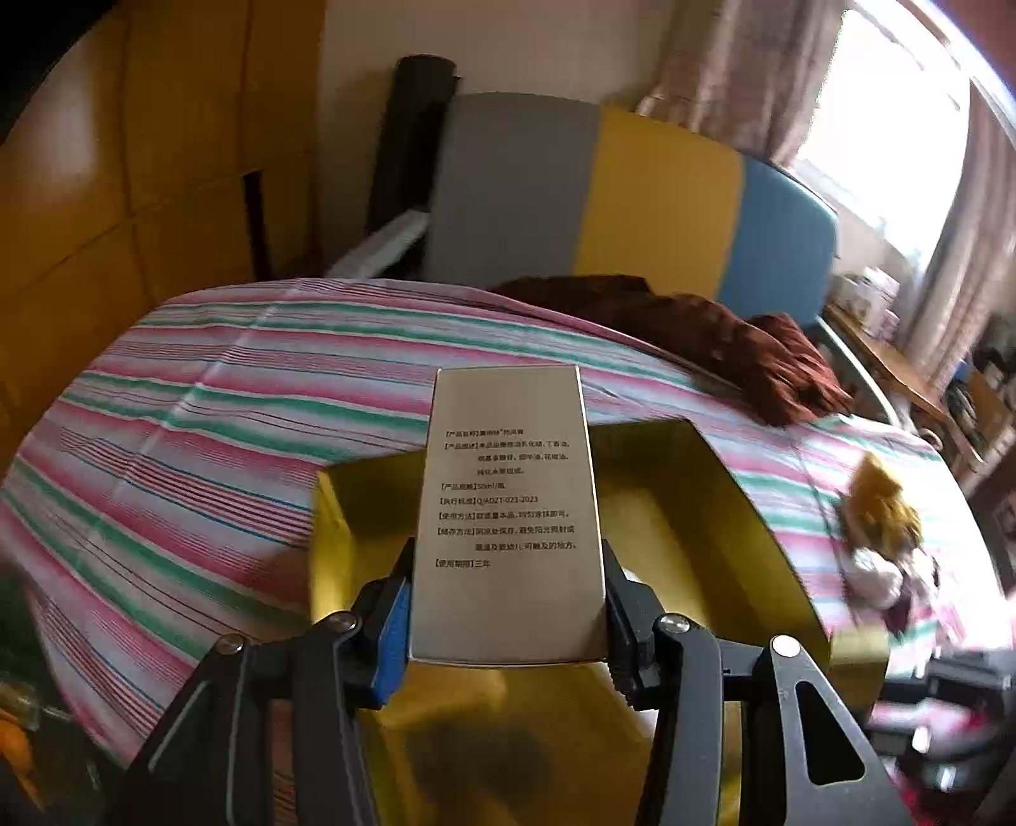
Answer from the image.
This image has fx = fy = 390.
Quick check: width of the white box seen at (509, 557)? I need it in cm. About 4.8 centimetres.
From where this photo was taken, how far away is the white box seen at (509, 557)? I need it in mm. Close to 97 millimetres.
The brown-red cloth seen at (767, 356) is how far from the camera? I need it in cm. It's about 38.9 centimetres away.
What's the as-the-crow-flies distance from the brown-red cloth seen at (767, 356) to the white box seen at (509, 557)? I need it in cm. The distance is about 45.2 centimetres.
